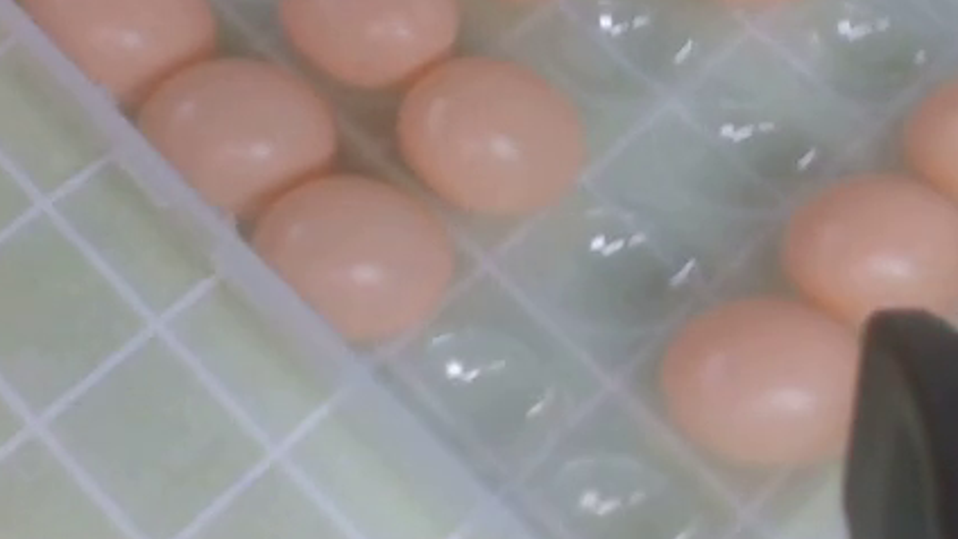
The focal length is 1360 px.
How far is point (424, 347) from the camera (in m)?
0.369
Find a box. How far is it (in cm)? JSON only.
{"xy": [519, 372], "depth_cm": 36.8}
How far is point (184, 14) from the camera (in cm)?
36.8
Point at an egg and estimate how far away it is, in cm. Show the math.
Position in the image: (757, 379)
Edge pixels: (746, 466), (767, 297)
Size in the image = sqrt((767 - 746)**2 + (466 - 297)**2) = 170 px
Actual size ~ 4.3 cm
Distance from the camera = focal length * actual size / size in the image = 1360 * 4.3 / 170 = 34.4 cm
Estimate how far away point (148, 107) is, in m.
0.358
